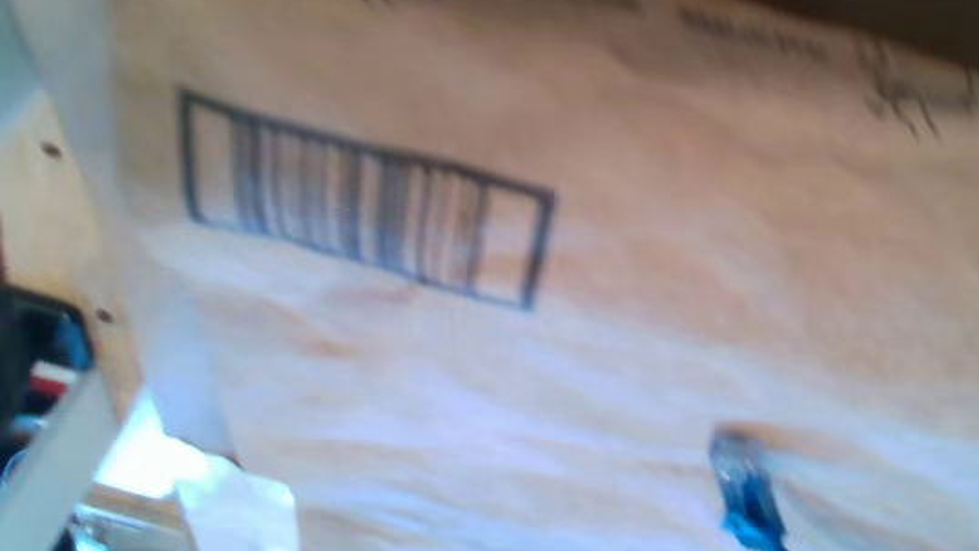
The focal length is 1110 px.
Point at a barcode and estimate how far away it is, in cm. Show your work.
Position in the image: (463, 230)
Opposite edges: (180, 153), (544, 252)
Size in pixels = sqrt((544 - 180)**2 + (252 - 153)**2) = 377 px
Real size ~ 7.7 cm
Depth = focal length * real size / size in pixels = 1110 * 7.7 / 377 = 22.7 cm
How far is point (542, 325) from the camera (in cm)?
24.5
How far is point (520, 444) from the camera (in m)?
0.326
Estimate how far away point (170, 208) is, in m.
0.243
